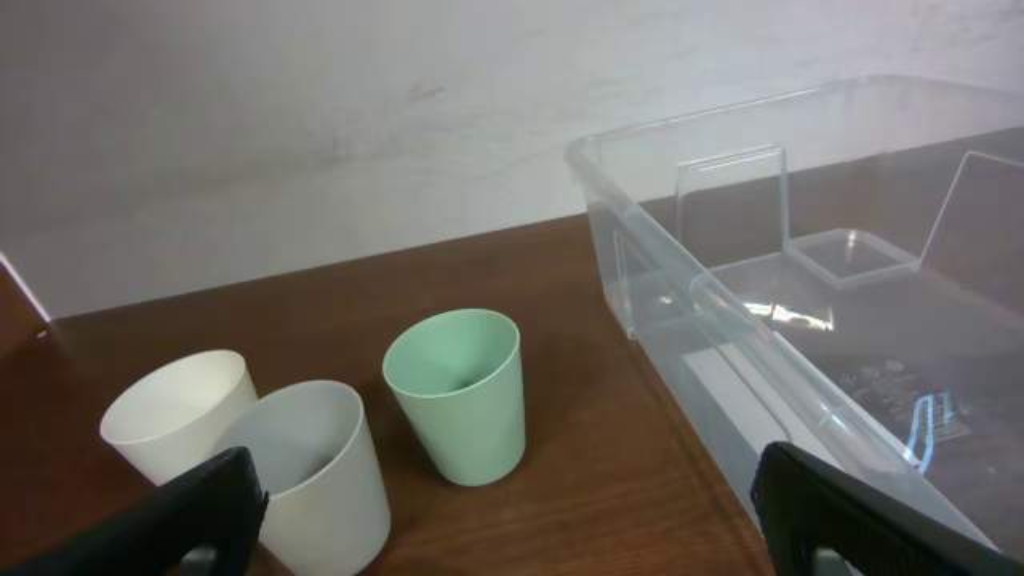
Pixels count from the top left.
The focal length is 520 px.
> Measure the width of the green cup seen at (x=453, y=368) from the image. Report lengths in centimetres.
6.7 centimeters.
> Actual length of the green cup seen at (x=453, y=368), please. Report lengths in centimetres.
10.3 centimeters.
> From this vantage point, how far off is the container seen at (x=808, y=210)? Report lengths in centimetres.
45.1 centimeters.
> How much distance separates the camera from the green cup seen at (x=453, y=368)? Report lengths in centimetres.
33.8 centimeters.
